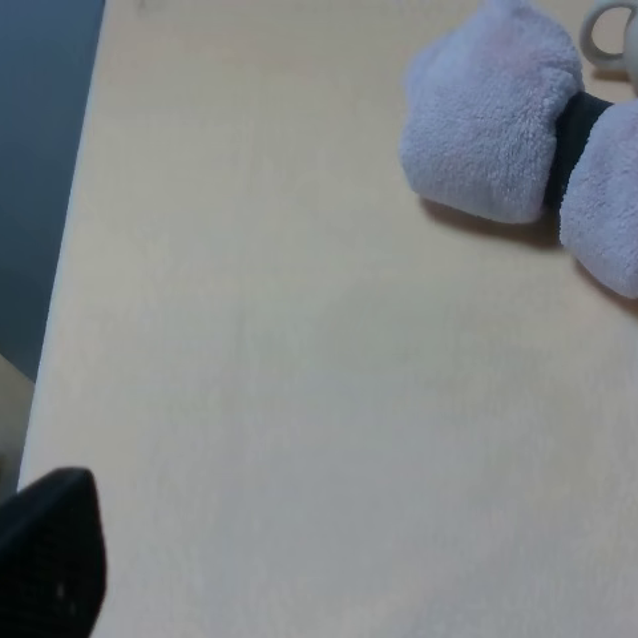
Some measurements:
How big is the sideways gap from the hand to the towel at <491, 87>, and which way (inches)? Leave out the unit. Positive means right. 1.6
how much further forward from the jaw tips to the towel at <491, 87>
In inches, please. Leave out the unit. 11.5
Seen from my wrist camera, is the towel at <491, 87> above or below my line, and how far (inches)? Leave out the unit. Positive means up. 1.1
